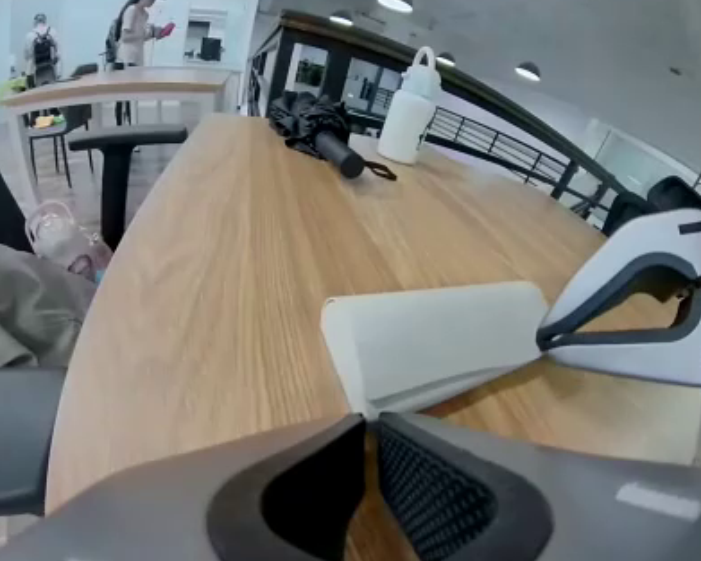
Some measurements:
Q1. Let me know the depth of pixel (527, 101). Reply in plain English.
A1. Judging by eye, pixel (527, 101) is 178.1 inches from the camera.

Q2. How much further from the camera does pixel (558, 248) appear to be than pixel (606, 404)? Reply in plain English.
A2. Relative to the camera, pixel (558, 248) is deeper than pixel (606, 404) by 9.7 inches.

Q3. Could you estimate how far pixel (377, 497) is from the camera? Reply in plain English.
A3. From the lens, pixel (377, 497) is about 4.0 inches away.

Q4. is the camera less than 6.7 inches away from pixel (563, 266)
Return a boolean.
A4. false

